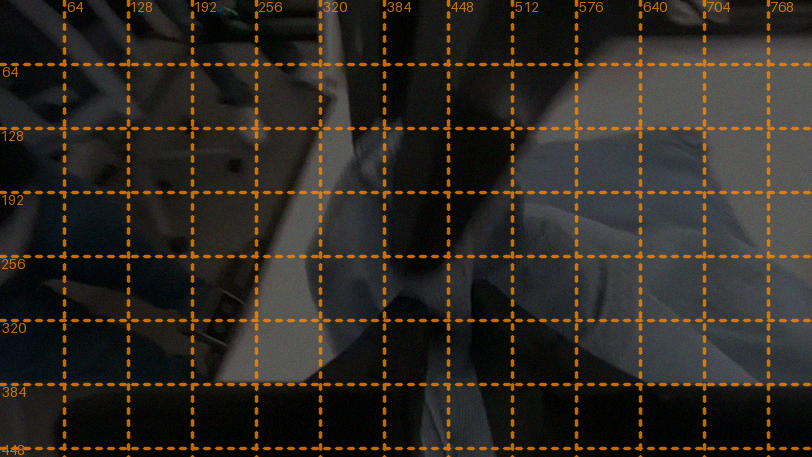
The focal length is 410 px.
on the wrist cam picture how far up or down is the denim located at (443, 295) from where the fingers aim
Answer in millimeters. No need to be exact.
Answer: Nudge it 9 mm up.
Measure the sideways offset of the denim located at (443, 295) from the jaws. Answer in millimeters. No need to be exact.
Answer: Close to 3 mm to the left.
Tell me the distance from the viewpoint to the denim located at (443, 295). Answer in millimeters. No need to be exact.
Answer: Looks like 94 mm.
